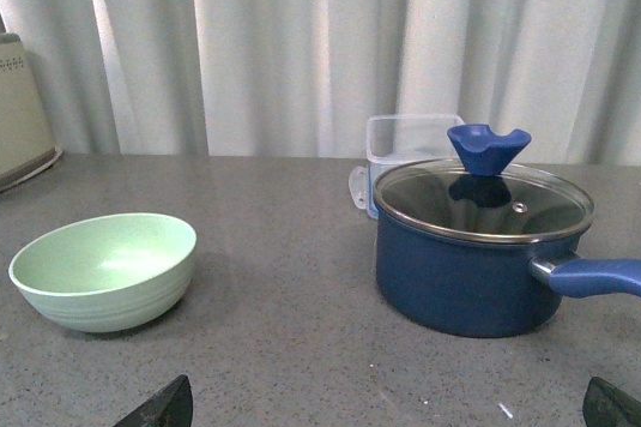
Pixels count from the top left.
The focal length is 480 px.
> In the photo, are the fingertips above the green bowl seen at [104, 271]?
no
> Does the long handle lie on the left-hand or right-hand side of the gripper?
right
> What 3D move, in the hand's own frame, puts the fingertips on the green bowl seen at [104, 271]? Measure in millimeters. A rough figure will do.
left 221 mm, down 136 mm and forward 298 mm
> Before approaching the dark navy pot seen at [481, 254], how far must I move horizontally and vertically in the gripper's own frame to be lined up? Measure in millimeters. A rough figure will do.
right 88 mm and down 78 mm
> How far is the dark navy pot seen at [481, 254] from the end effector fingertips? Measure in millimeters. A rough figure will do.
roughly 246 mm
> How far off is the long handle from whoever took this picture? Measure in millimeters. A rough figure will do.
roughly 266 mm
